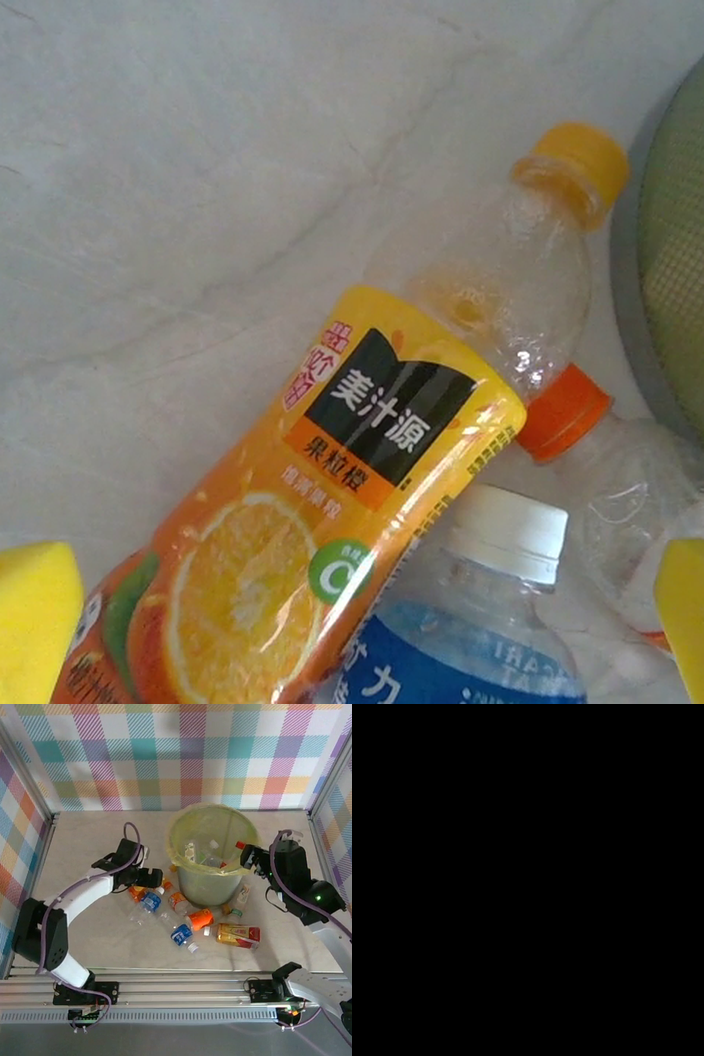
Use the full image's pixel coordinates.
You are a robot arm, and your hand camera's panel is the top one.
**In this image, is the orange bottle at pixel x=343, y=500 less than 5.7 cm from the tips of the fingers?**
Yes

